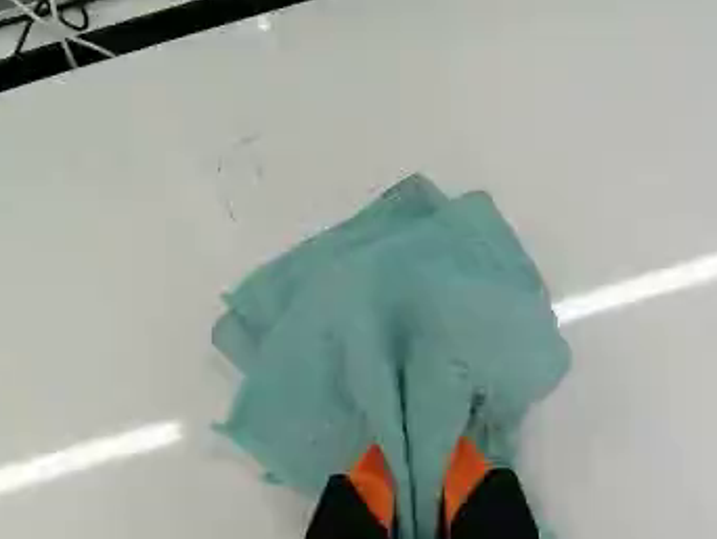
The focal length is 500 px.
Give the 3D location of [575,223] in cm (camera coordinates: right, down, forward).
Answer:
(12.4, -2.6, 28.3)

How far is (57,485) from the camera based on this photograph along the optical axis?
0.250 m

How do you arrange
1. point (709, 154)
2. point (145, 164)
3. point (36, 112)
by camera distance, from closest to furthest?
point (709, 154)
point (145, 164)
point (36, 112)

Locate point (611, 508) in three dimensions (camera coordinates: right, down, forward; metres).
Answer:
(0.113, 0.105, 0.196)

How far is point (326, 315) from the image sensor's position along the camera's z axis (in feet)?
0.633

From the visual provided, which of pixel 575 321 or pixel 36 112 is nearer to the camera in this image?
pixel 575 321

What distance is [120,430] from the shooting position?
26.1cm

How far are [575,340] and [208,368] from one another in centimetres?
19.3

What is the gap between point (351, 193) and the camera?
1.052 ft

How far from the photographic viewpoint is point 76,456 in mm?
257

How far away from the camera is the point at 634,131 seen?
0.312 meters

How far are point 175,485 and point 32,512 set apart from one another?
72 mm

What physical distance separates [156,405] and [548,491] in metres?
0.202

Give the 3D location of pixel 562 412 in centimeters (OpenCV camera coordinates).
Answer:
(9.9, 6.8, 22.6)

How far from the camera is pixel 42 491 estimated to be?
0.818 ft

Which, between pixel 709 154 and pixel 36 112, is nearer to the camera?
pixel 709 154

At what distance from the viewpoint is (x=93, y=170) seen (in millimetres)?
366

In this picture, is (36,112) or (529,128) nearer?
(529,128)

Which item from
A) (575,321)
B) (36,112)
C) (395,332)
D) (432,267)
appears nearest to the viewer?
(395,332)

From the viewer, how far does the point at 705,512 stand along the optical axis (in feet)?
0.620

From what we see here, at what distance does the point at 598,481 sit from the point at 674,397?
58 mm

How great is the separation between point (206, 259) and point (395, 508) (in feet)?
0.712

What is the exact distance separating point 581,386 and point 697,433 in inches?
2.24
